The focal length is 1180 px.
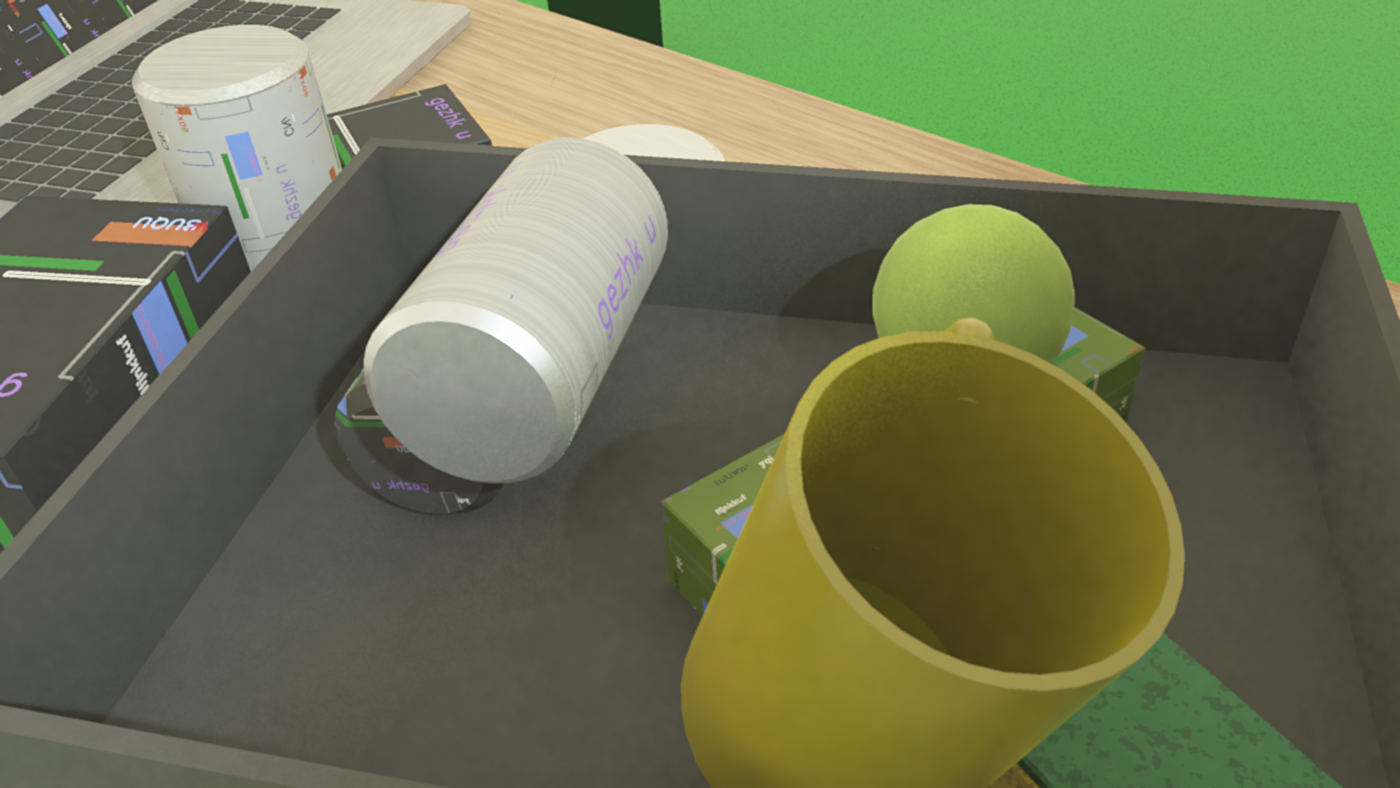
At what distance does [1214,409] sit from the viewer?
463 millimetres

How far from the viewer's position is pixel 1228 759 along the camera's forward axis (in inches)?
12.36

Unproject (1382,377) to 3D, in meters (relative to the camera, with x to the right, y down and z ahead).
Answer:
(0.218, -0.005, 0.376)

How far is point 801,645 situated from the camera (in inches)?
9.25

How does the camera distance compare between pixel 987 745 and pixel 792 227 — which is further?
pixel 792 227

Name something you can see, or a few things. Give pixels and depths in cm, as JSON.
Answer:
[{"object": "box", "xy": [94, 324], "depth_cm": 44.2}]

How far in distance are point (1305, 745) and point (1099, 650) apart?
0.472 ft

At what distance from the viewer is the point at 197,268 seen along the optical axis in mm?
487

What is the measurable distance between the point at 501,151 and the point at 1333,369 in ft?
1.10

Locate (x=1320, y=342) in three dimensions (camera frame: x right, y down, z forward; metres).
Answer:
(0.233, -0.019, 0.443)

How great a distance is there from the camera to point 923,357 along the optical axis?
0.861ft

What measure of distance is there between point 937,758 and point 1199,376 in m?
0.30

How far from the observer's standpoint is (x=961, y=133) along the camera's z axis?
2.24 meters

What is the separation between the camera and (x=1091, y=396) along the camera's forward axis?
258 mm

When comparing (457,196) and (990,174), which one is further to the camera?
(990,174)

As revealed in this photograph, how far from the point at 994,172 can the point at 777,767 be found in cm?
42.3

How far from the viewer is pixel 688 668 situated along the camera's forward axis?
12.21 inches

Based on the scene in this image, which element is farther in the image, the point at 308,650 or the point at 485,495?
the point at 485,495
